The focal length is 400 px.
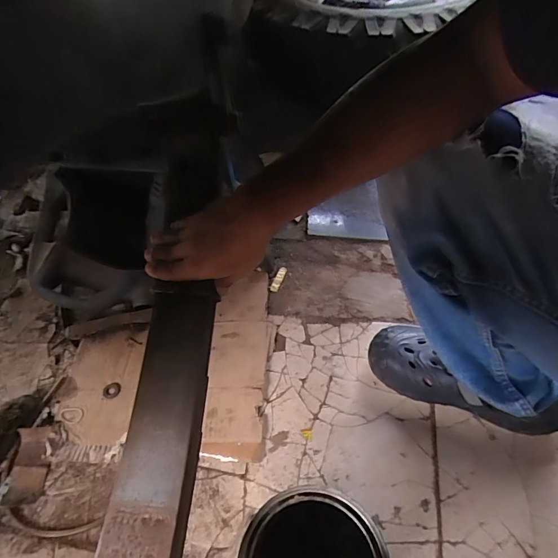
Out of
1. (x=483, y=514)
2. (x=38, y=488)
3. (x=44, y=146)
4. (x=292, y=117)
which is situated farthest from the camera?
(x=292, y=117)

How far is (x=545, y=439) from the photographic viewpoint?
0.574m

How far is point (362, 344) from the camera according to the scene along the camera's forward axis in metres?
0.697

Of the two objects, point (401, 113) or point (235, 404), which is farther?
point (235, 404)

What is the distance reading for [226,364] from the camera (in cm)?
69.8

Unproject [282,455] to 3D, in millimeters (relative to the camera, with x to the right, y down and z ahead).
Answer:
(6, 267, 601)

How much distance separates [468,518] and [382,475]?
0.388ft

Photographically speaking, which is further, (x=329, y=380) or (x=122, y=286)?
(x=122, y=286)

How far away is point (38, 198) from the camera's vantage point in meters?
0.782

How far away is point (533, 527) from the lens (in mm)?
518

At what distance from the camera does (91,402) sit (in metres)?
0.653

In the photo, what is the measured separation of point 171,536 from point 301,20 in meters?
0.996

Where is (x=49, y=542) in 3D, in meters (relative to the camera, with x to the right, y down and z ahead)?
(-0.318, 0.364, 0.549)

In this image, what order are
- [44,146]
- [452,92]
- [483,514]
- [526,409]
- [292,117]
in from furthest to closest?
1. [292,117]
2. [44,146]
3. [483,514]
4. [526,409]
5. [452,92]

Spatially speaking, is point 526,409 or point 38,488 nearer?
point 526,409

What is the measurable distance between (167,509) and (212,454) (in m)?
0.266

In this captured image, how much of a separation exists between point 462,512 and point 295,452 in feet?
0.782

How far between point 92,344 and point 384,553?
57.1 cm

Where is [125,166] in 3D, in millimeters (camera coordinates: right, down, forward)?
(-319, -234, 824)

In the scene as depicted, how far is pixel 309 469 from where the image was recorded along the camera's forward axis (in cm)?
58.7

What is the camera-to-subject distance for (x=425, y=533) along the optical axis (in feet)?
1.728

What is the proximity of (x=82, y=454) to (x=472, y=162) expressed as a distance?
64.8 cm

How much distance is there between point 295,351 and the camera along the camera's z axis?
0.707 meters
